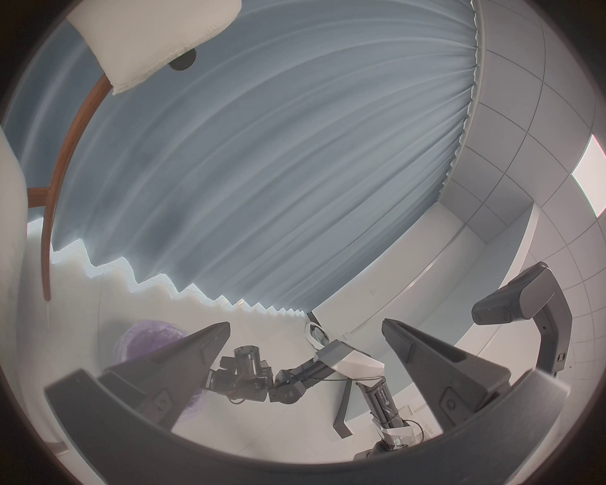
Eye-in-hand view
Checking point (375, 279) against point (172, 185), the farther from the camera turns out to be point (375, 279).
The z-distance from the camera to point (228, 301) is 0.96 m.
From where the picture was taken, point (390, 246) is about 2.08 m away.
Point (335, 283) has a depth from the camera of 1.84 m.
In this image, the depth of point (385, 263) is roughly 2.05 m.
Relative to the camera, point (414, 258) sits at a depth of 1.94 m.
